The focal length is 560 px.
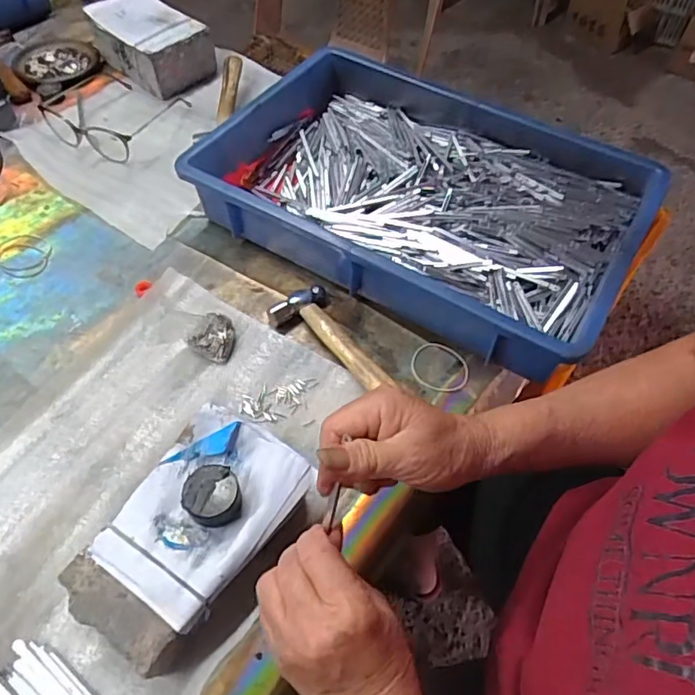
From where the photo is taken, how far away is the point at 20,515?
1.344 ft

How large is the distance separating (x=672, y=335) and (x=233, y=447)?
103.3 cm

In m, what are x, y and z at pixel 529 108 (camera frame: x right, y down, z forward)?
(0.500, -0.655, 1.530)

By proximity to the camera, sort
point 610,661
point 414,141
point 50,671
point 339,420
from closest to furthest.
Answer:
point 610,661, point 339,420, point 50,671, point 414,141

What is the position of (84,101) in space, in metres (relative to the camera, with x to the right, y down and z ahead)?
(-0.340, -0.319, 0.722)

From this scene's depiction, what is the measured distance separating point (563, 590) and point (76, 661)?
1.043 ft

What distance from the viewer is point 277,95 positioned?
0.622 meters

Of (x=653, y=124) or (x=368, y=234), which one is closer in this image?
(x=368, y=234)

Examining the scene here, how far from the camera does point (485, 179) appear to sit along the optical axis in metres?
0.589

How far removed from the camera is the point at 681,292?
1.177m

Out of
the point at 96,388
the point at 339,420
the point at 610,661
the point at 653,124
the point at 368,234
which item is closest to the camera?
the point at 610,661

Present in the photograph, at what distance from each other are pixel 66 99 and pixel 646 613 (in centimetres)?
80.7

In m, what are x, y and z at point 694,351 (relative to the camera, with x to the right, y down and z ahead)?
(0.223, 0.003, 0.357)

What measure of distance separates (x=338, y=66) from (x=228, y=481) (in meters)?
0.504

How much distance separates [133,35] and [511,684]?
791mm

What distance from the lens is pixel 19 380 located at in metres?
0.491

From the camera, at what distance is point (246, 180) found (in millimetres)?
637

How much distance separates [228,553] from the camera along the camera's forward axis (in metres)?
0.380

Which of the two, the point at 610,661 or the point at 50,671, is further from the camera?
the point at 50,671

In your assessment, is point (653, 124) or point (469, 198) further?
point (653, 124)

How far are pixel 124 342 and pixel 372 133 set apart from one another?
36.9 centimetres

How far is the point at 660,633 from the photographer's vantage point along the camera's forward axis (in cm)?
23.4

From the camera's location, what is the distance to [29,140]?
0.650 m
